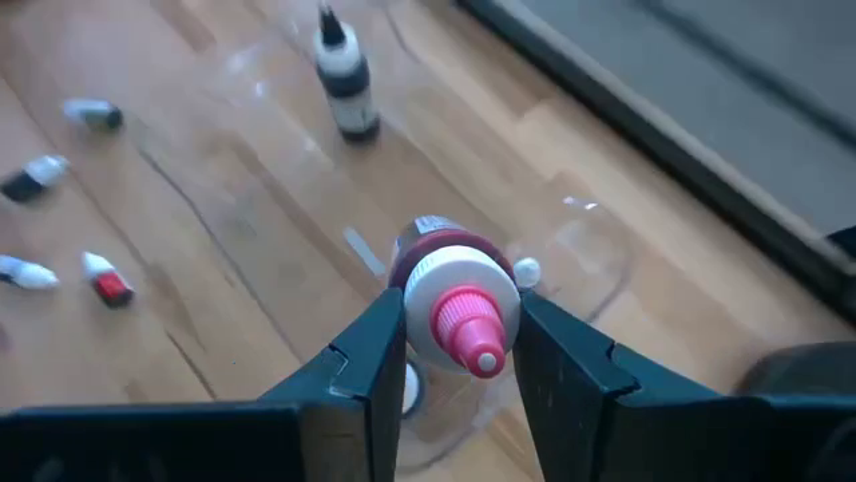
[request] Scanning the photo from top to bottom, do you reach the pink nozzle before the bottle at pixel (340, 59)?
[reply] no
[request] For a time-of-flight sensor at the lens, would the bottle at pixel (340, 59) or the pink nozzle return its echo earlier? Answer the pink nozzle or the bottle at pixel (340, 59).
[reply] the pink nozzle
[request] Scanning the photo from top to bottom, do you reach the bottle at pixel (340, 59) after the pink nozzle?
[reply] no
